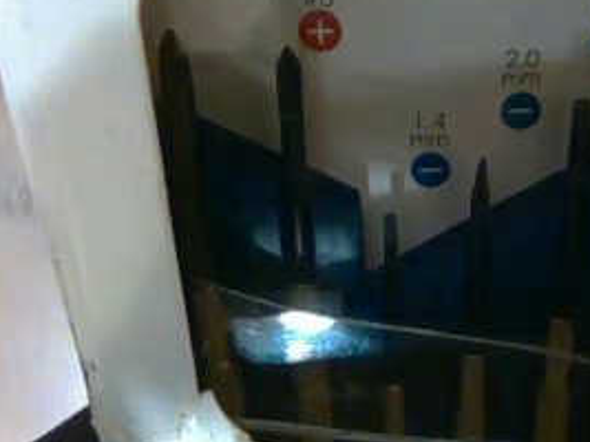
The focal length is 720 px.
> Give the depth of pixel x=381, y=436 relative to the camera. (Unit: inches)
Around 2.7 in
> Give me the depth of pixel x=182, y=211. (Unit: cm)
Around 6.4 cm
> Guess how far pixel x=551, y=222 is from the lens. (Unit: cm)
Around 6.7 cm
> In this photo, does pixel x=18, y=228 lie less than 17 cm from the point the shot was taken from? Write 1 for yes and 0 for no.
1
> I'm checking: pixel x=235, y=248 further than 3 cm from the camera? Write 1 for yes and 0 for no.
1
